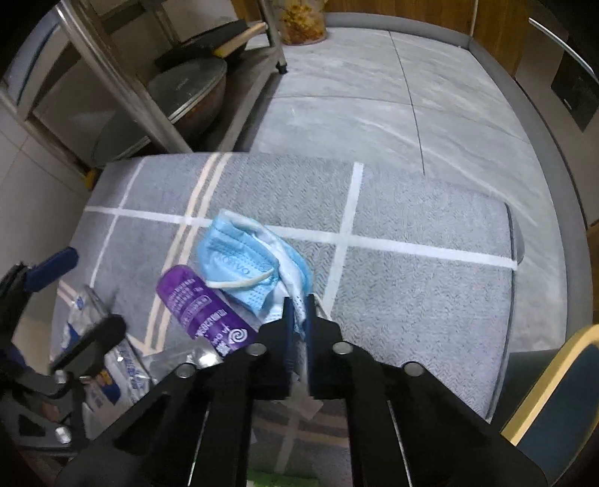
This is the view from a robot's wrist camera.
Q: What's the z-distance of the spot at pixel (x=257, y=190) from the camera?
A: Around 17.3 centimeters.
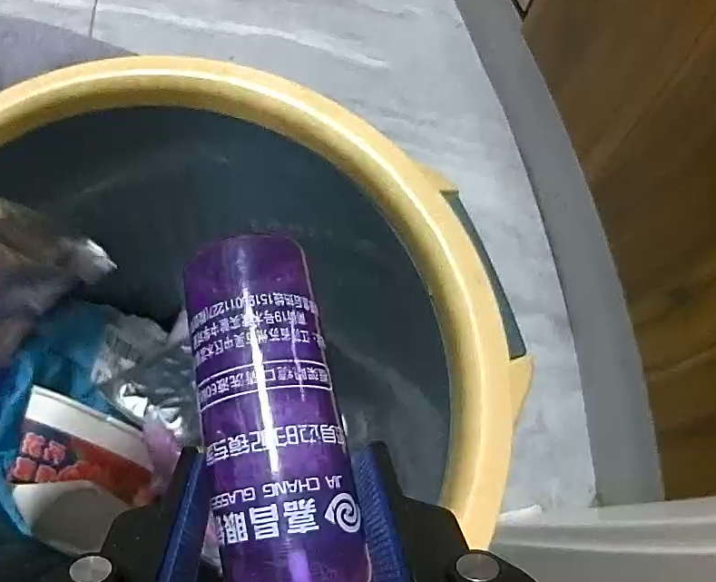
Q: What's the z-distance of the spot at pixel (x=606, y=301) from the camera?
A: Around 42.4 centimeters.
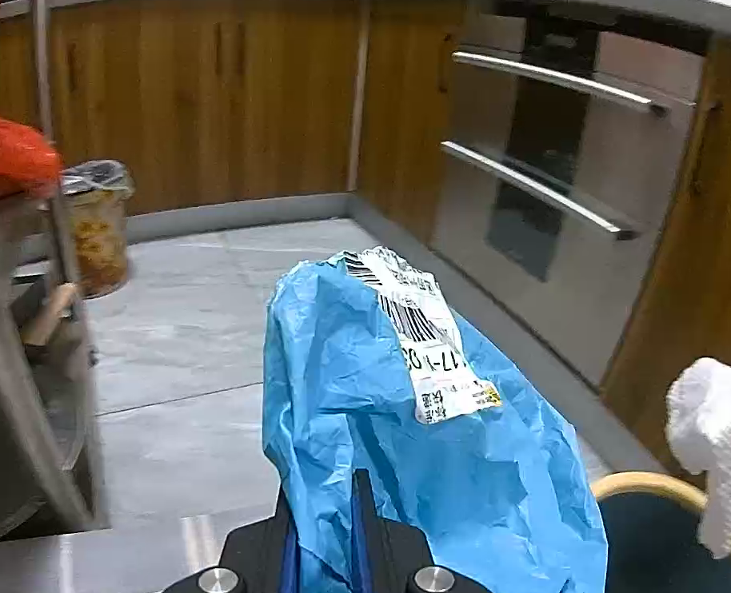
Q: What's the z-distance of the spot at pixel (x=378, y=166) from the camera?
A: Around 144.0 centimeters.
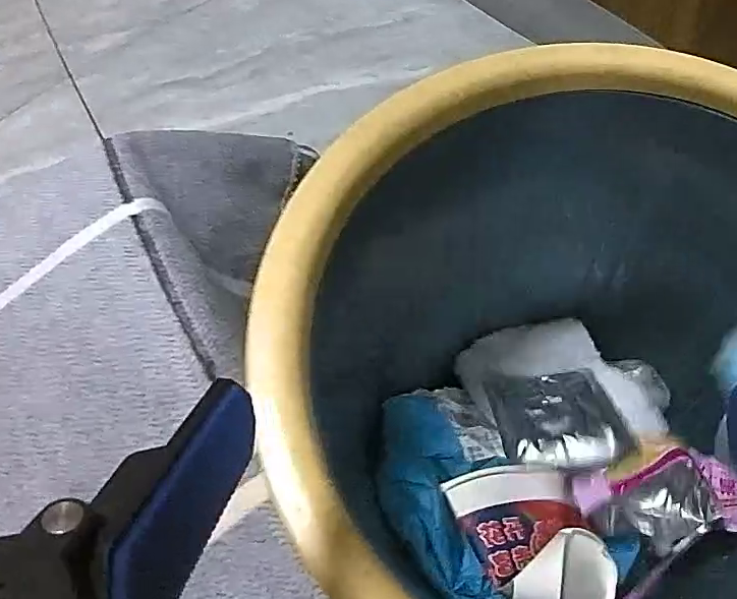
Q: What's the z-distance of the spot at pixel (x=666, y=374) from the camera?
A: Around 37.1 centimeters.
